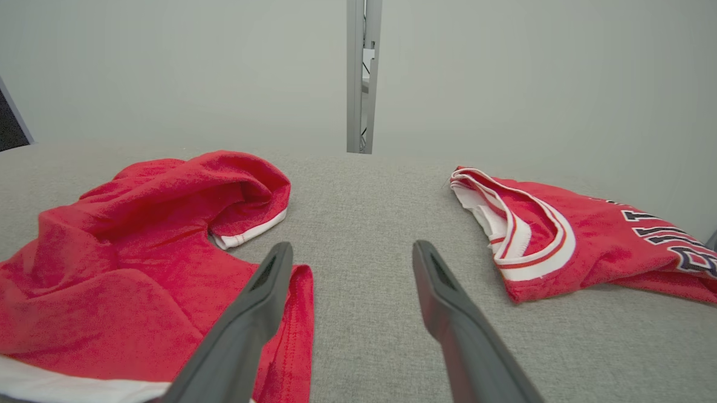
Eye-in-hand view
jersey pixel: (590, 247)
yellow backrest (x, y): not found
